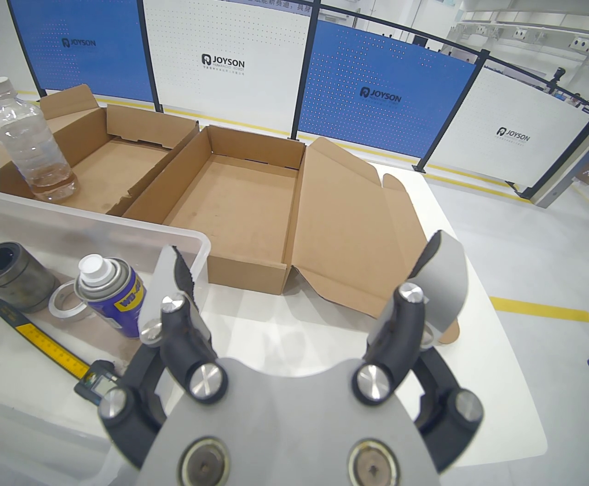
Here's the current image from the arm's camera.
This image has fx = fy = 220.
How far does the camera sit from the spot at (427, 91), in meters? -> 1.933 m.
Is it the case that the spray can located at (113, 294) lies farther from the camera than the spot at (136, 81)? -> No.
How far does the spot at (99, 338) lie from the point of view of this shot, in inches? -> 8.9 in.
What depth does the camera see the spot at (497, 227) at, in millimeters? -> 1878 mm.
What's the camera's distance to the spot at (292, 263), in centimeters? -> 25.4 cm.
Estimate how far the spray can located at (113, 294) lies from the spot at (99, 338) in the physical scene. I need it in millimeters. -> 107 mm.
